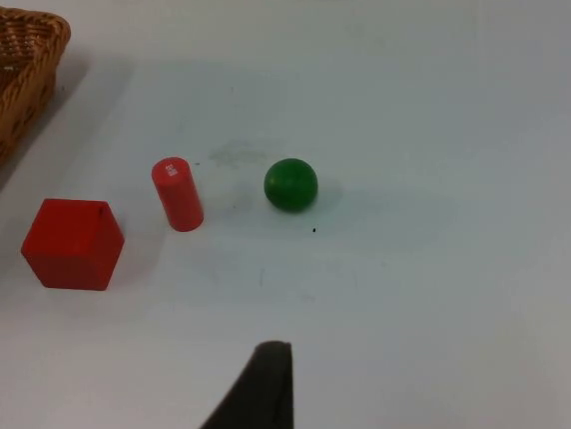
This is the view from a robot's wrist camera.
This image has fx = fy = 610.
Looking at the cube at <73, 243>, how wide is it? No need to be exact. 7 centimetres or so.
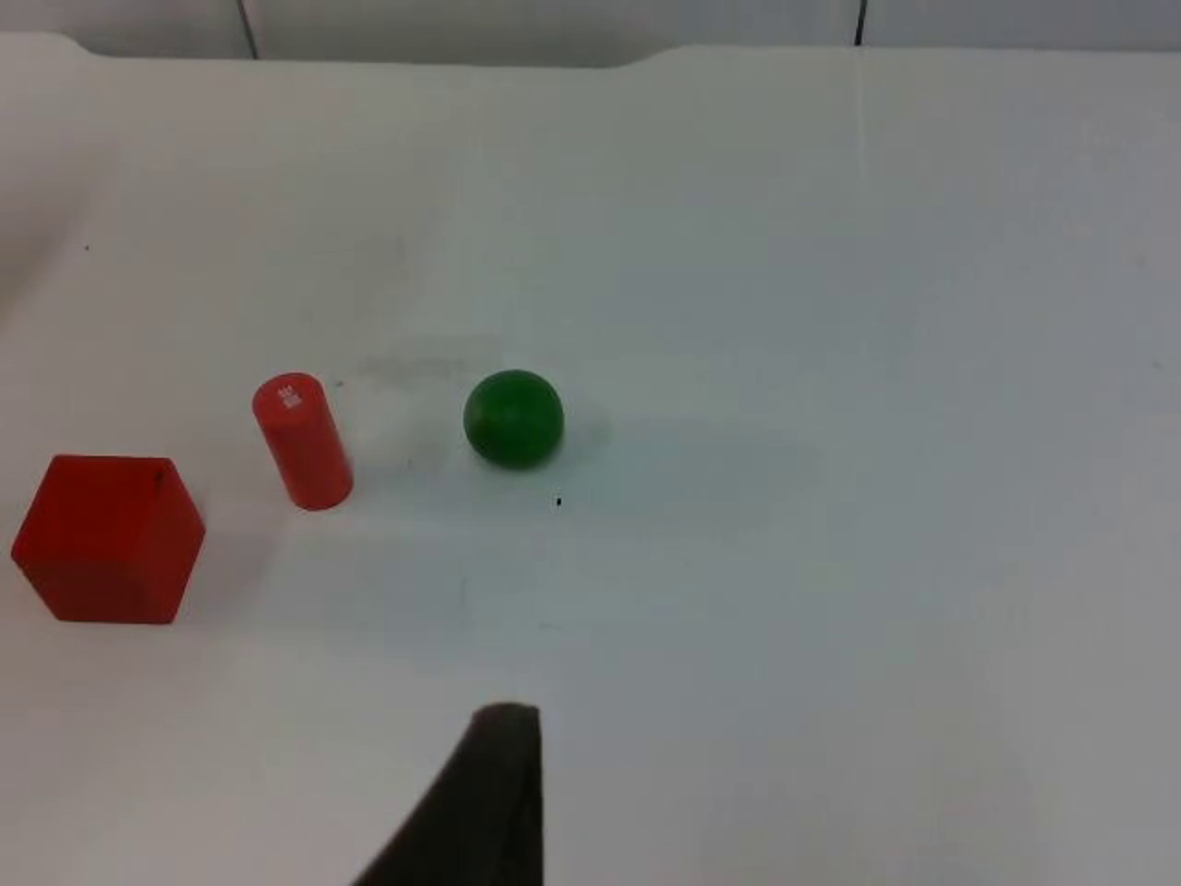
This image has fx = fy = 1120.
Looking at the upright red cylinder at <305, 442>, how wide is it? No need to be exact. 3 centimetres or so.
